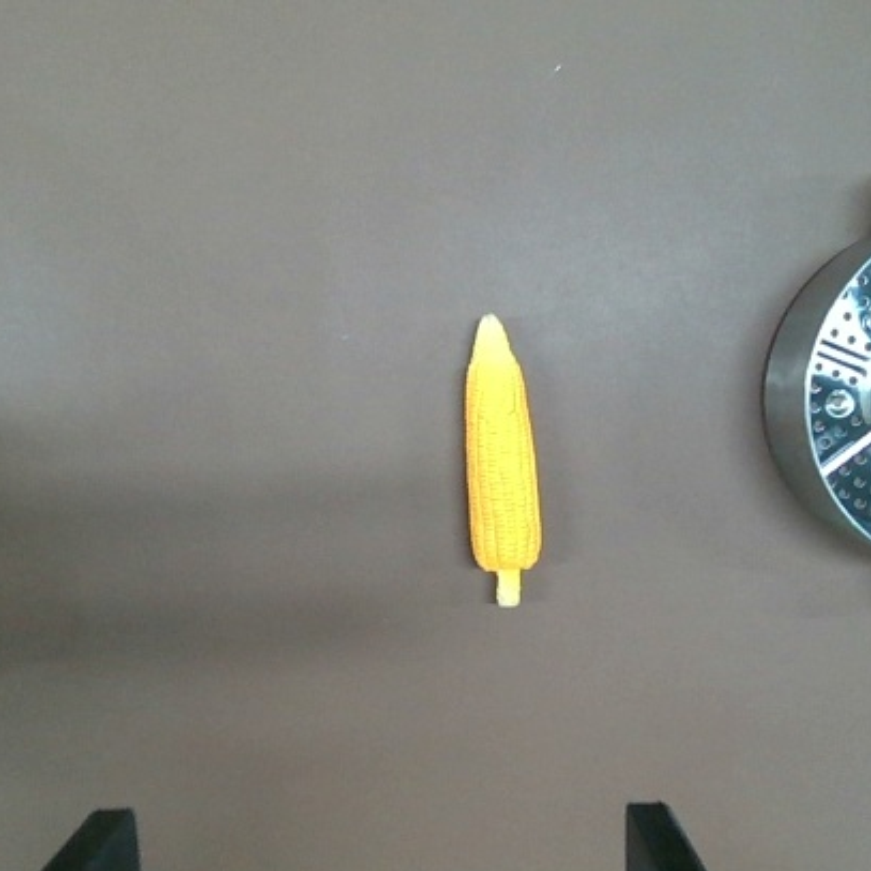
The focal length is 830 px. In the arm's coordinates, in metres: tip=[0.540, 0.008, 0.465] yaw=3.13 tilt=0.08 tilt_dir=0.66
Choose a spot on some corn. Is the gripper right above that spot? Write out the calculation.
Corn: pixel (499, 463)
Where the gripper would land: (456, 494)
Error right in the picture ≈ 0.032 m
Error up in the picture ≈ 0.028 m
Picture right, in the arm's axes = (cos(yaw), sin(yaw)) = (cos(3.13), sin(3.13)) = (-1.000, 0.012)
Picture up, in the arm's axes = (-sin(yaw), cos(yaw)) = (-0.012, -1.000)
Move = error right × picture right + error up × picture up = 0.032 × (-1.000, 0.012) + 0.028 × (-0.012, -1.000) = (-0.032, -0.028) m
Goal = tip + move = (0.540, 0.008) + (-0.032, -0.028) = (0.508, -0.020) m
Distance to move = √((-0.032)² + (-0.028)²) = 0.043 m
Lined up (within 0.02 m)? 0.043 ≥ 0.02, so no
